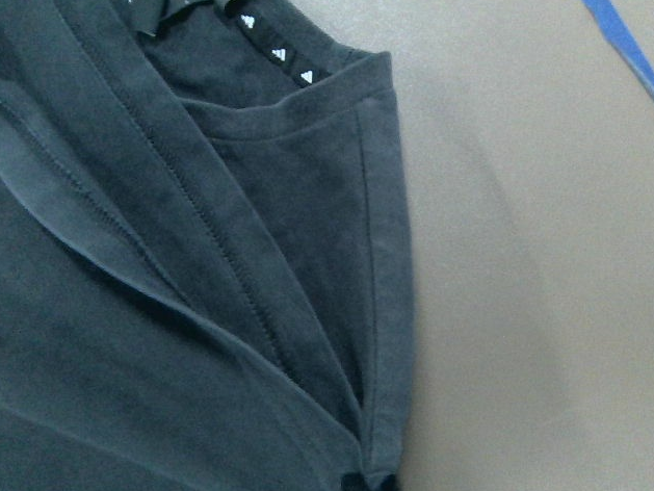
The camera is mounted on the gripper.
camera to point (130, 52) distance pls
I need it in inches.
Looks like 8.6 inches.
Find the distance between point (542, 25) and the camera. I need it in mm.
203 millimeters.
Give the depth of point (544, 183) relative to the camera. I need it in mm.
I'd say 197 millimeters.
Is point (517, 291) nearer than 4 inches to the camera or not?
no
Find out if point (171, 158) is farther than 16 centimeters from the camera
yes
